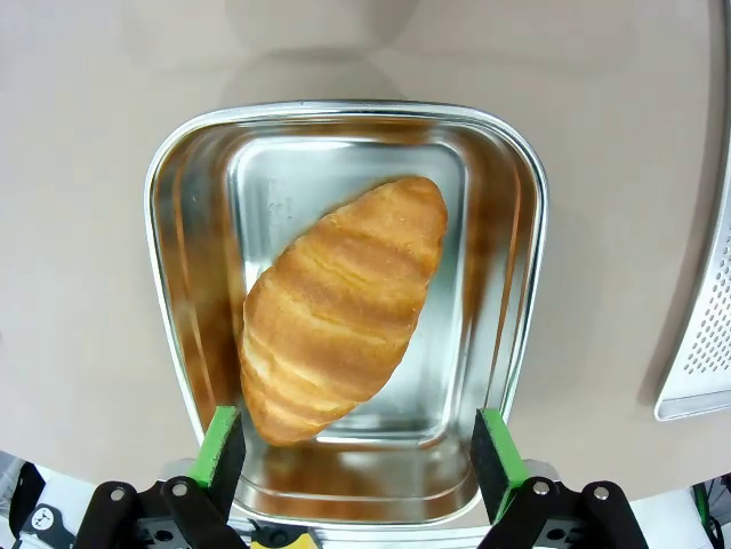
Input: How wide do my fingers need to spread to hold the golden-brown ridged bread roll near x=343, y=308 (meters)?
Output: 0.058 m.
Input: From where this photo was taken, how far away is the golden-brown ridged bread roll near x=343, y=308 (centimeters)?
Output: 13.8 cm.
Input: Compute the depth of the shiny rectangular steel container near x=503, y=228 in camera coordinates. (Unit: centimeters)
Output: 13.8 cm.
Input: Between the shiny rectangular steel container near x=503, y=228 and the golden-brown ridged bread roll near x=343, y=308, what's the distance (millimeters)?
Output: 62 mm.
